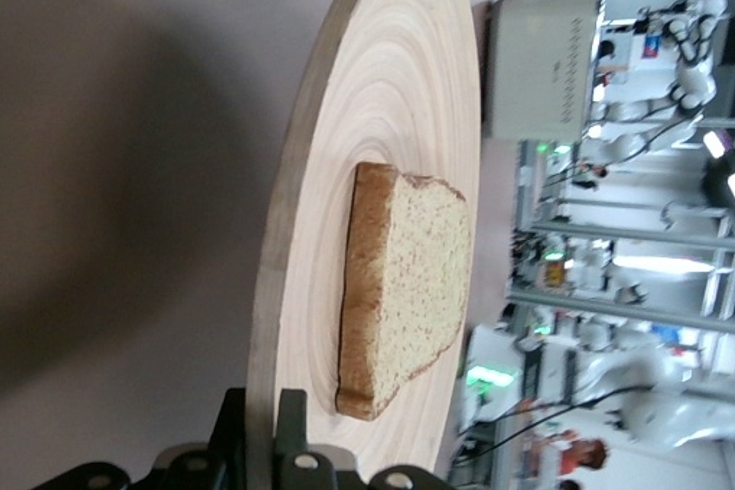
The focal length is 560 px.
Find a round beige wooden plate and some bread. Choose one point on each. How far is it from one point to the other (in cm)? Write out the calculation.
Round beige wooden plate: at (389, 94), depth ≈ 25.3 cm
Bread: at (407, 246), depth ≈ 25.5 cm
Offset in the image plane ≈ 6.9 cm
Depth offset = 25.5 - 25.3 = 0.2 cm
Total distance = √(offset in the image plane² + depth offset²) = √(6.9² + 0.2²) = 6.9 cm
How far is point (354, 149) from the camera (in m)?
0.234
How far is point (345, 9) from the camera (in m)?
0.165
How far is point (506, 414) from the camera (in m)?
1.156
